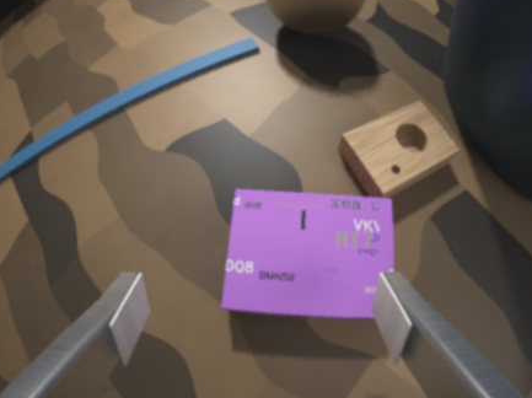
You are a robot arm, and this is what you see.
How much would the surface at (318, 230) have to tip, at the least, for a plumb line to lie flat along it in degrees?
90 deg
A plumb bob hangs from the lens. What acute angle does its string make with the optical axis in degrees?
22 deg
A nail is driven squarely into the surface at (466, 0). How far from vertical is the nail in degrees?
85 deg
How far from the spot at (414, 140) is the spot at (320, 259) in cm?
12 cm
